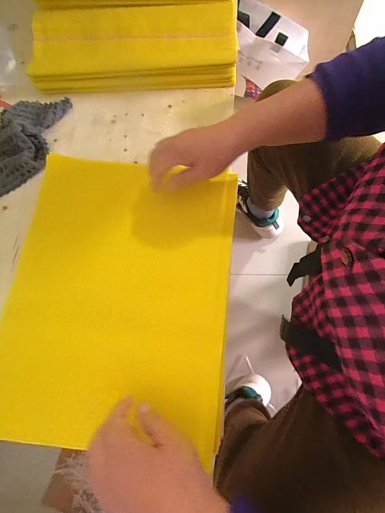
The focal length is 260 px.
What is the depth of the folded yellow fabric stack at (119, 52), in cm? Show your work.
Edges: (31, 54), (237, 43)
Physical size ≈ 38.3 cm
Size in pixels = √((237 - 31)² + (54 - 43)²) = 206 px
Depth = focal length × physical size / size in pixels = 260 × 38.3 / 206 = 48.3 cm
